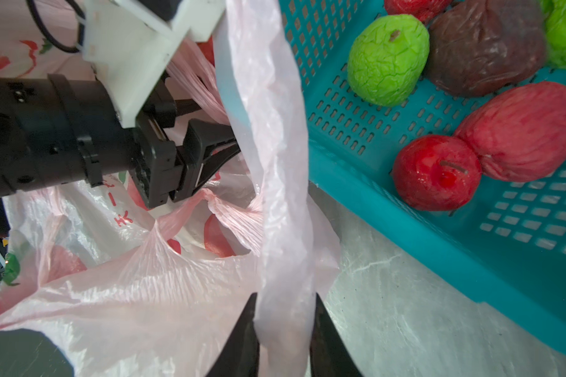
Suppose someone nudged the wrinkled red apple seen at (x=522, y=134) farther from the gripper. In the camera's view, would it shift right or left?
A. left
B. right
B
If you pull the teal basket seen at (x=509, y=248) toward the centre of the photo, on which side of it are you, left or right?
A. right
B. left
B
